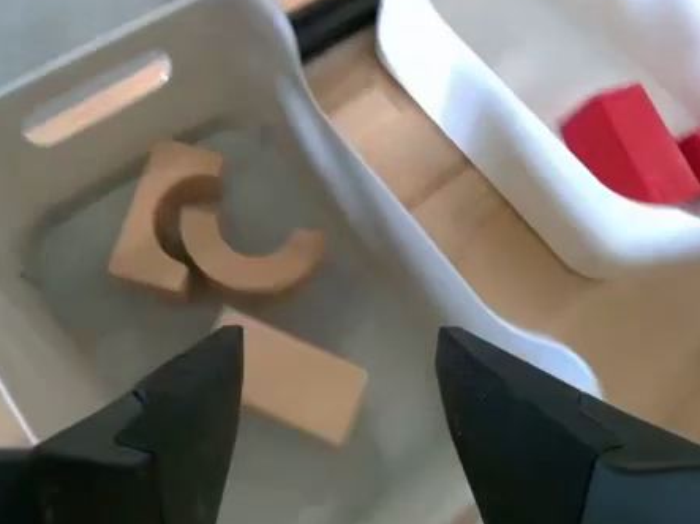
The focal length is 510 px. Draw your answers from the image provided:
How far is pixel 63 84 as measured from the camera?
0.164m

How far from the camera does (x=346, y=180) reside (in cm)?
21.5

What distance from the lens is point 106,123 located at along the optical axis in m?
0.192

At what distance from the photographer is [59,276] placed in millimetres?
212

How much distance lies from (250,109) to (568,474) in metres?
0.204

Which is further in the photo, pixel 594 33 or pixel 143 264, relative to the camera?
pixel 594 33

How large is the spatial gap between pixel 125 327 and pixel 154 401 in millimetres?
161

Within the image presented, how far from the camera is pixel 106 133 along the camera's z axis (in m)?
0.196

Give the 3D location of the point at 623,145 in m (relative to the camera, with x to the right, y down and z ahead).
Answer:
(0.129, -0.055, 0.254)

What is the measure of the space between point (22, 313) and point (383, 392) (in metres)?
0.151

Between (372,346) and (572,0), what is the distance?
23.7 centimetres

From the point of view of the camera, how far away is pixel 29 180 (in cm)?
18.7

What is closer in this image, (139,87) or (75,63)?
(75,63)

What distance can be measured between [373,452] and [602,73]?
24.3 cm

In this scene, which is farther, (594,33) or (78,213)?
(594,33)

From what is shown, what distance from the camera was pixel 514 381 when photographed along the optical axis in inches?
3.23

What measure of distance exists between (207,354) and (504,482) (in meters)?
0.052

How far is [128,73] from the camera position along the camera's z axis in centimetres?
19.5

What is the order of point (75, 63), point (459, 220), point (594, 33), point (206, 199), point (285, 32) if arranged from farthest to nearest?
1. point (594, 33)
2. point (459, 220)
3. point (206, 199)
4. point (285, 32)
5. point (75, 63)

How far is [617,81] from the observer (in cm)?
30.1

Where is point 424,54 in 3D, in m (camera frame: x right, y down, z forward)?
(0.035, -0.099, 0.247)

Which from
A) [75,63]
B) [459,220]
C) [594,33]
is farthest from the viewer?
[594,33]

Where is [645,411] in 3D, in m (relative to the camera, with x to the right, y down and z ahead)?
(0.136, 0.069, 0.248)
